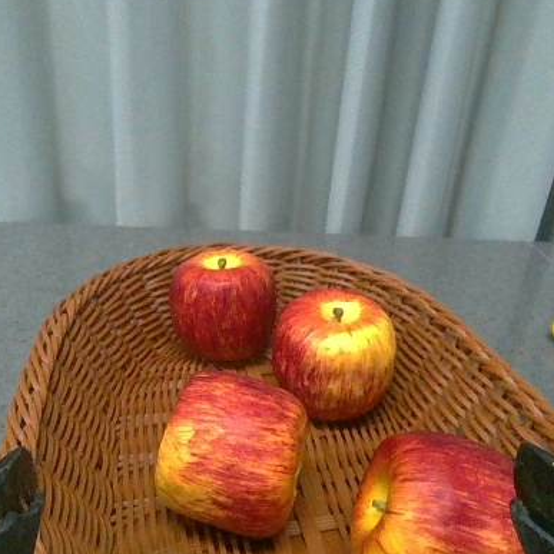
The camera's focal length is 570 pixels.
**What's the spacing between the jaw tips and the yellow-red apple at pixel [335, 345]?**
I estimate 20.4 centimetres.

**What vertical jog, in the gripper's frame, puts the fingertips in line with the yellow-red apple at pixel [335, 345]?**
It's 8.5 centimetres down in the gripper's frame.

